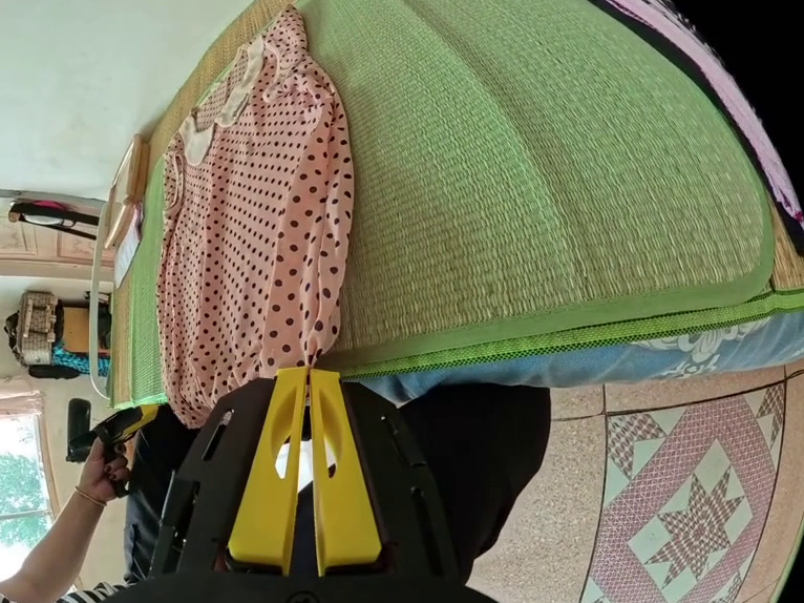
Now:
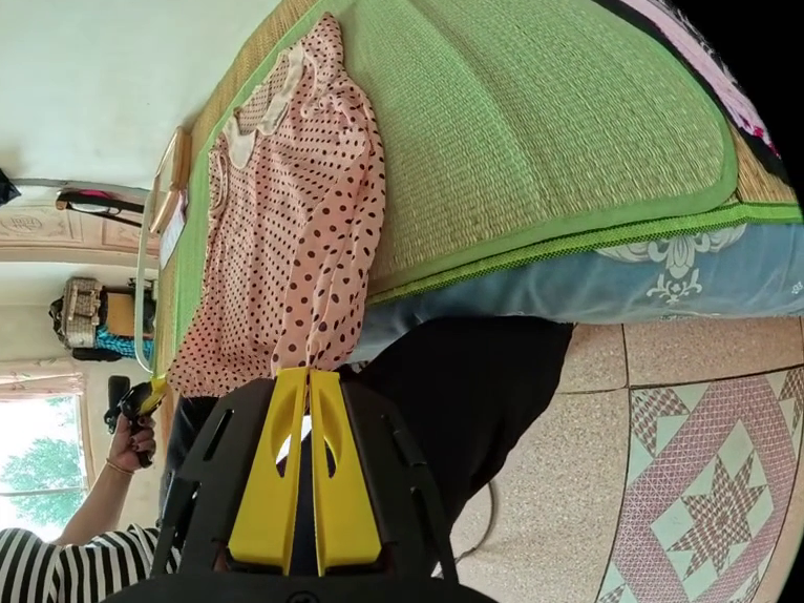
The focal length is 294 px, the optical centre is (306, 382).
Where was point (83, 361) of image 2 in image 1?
[40, 379]
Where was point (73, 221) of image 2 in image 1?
[27, 233]
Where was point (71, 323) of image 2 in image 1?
[27, 339]
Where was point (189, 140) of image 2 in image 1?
[147, 149]
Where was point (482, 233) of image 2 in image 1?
[496, 306]
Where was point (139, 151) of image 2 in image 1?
[94, 160]
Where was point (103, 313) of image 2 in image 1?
[59, 329]
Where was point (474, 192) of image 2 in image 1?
[488, 250]
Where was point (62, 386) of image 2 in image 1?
[19, 406]
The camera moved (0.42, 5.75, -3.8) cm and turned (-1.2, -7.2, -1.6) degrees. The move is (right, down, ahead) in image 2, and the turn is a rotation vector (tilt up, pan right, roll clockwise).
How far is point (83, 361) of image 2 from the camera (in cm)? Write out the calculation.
In image 1: (40, 379)
Lens distortion: too large to triangulate
Estimated depth ≈ 215.6 cm
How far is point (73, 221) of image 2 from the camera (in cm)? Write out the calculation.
In image 1: (27, 233)
Lens distortion: too large to triangulate
Estimated depth ≈ 117.8 cm
